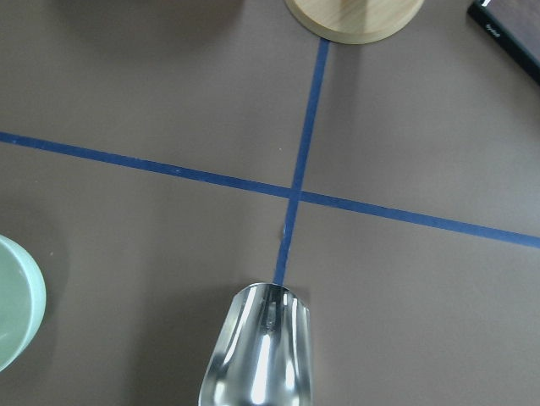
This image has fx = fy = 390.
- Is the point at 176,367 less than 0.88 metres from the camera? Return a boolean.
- True
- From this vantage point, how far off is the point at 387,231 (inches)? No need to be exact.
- 15 inches.
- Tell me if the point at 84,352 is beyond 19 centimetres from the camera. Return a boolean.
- True
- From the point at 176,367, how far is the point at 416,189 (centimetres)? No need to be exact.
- 29 centimetres.
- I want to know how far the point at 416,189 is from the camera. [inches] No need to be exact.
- 15 inches.
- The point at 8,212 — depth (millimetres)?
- 396 millimetres.
